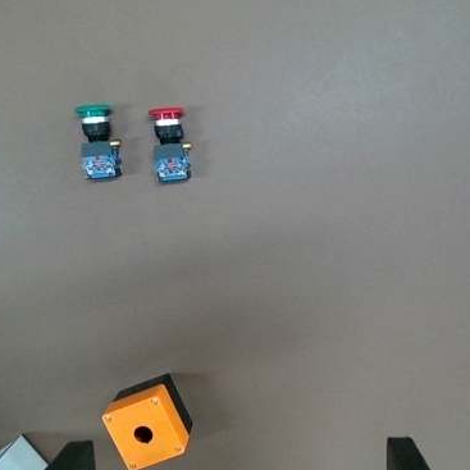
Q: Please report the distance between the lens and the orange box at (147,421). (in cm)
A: I'd say 57.0 cm.
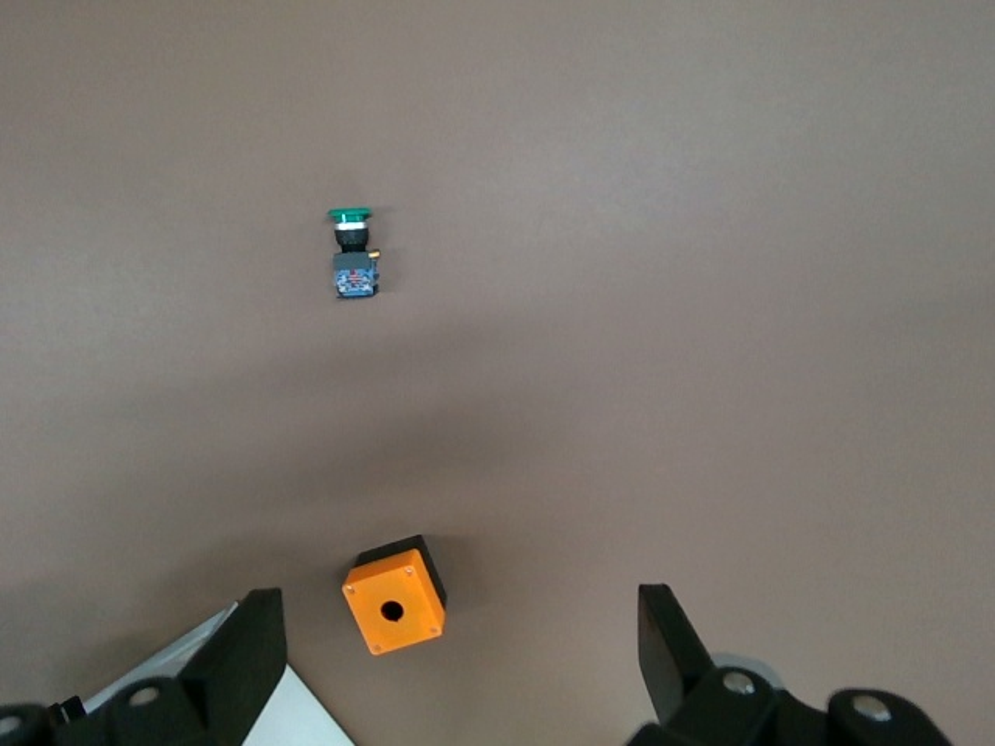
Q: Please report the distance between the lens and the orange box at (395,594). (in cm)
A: I'd say 56.5 cm.
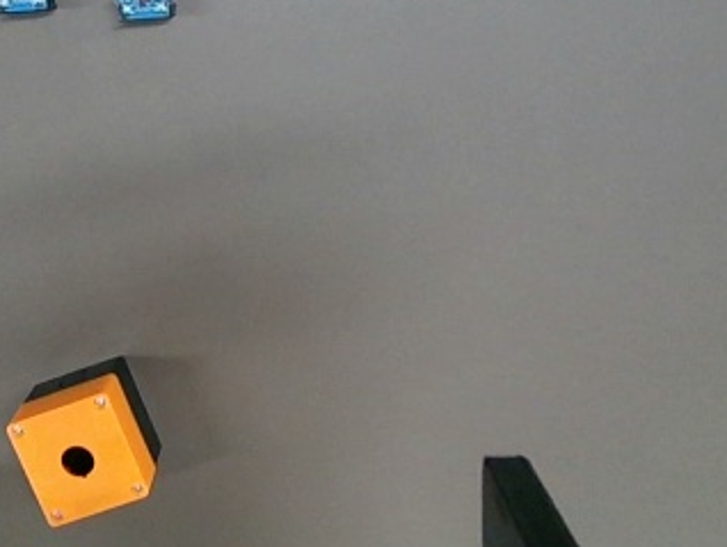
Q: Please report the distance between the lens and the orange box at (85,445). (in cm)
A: I'd say 58.1 cm.
